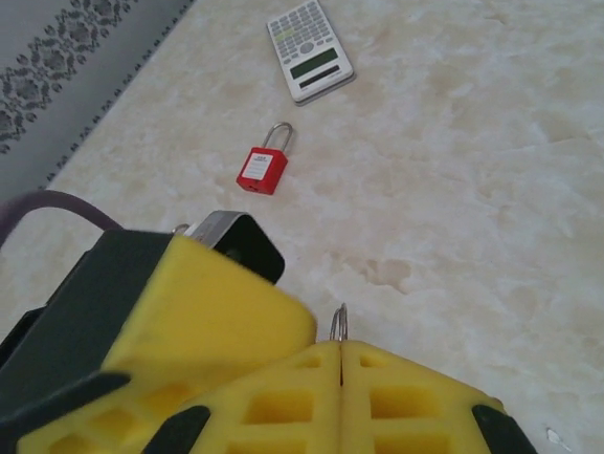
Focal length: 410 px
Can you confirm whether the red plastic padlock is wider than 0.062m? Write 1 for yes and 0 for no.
0
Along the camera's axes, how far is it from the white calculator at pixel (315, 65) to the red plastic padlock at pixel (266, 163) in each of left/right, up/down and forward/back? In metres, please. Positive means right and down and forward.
-0.05, +0.12, -0.06
